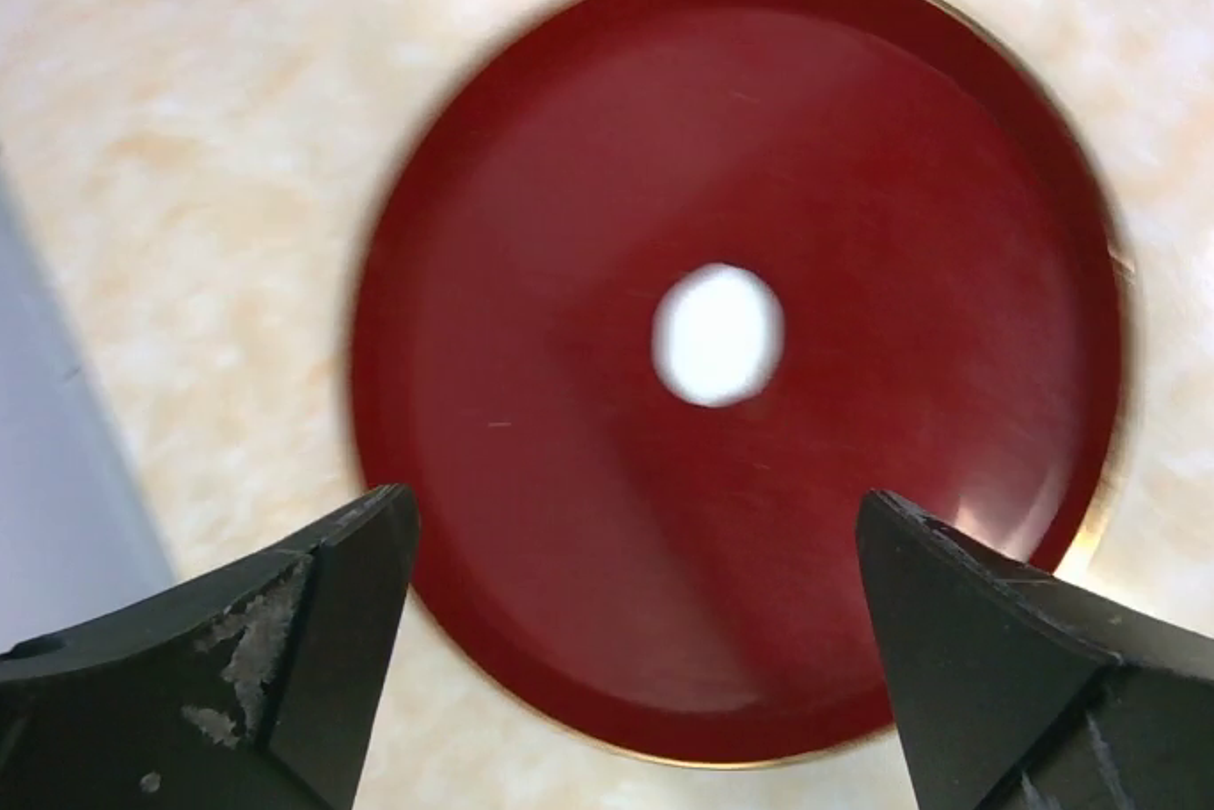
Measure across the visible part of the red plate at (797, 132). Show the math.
Real size ≈ 30.0 cm
Edge pixels: (350, 375), (1120, 375)
Size in pixels = 1120 − 350 = 770 px
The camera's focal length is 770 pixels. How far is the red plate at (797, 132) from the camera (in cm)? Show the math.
Distance = focal length × real size / size in pixels = 770 × 30.0 / 770 = 30.0 cm
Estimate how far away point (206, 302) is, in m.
0.395
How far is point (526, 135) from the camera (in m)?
0.336
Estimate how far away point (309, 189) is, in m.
0.375
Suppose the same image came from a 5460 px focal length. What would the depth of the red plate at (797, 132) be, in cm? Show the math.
Distance = focal length × real size / size in pixels = 5460 × 30.0 / 770 = 212.7 cm
